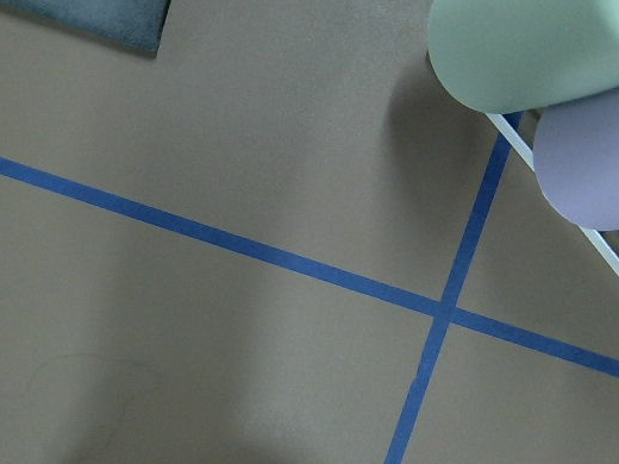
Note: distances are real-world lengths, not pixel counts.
### I'm wondering how far point (x=130, y=206) is from point (x=268, y=369). A rough figure will do.
Roughly 0.13 m

### How far off is point (x=268, y=369) from whoever took this picture? A rough figure will do.
Roughly 0.33 m

### Of the two, point (x=580, y=129) and point (x=269, y=176), which one is farther back?
Point (x=269, y=176)

### Estimate how far from the lens point (x=381, y=308) is. A rough figure will do.
Roughly 0.33 m

### Find the depth of point (x=364, y=0). A rough figure will do.
Roughly 0.33 m

### Less than 0.5 m from the camera: is that where point (x=281, y=226) is? Reply YES or NO.
YES

### Let me check the distance from point (x=364, y=0) to point (x=580, y=129). A rough figure will do.
Roughly 0.16 m

